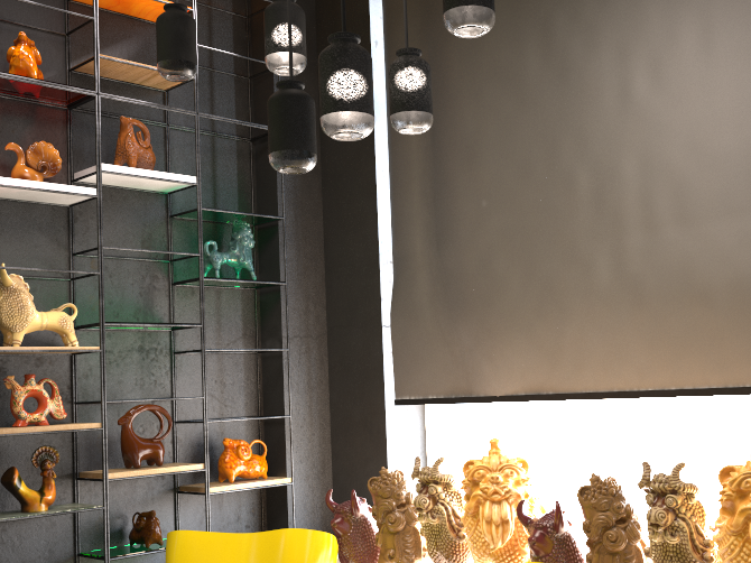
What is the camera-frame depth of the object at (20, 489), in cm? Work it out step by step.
Edge pixels: (41, 446), (41, 512)
Physical size across the line of sight ≈ 27.4 cm
Size in the image = 512 - 446 = 66 px
Focal length ≈ 990 px
Distance from the camera = focal length × physical size / size in the image = 990 × 27.4 / 66 = 411.0 cm
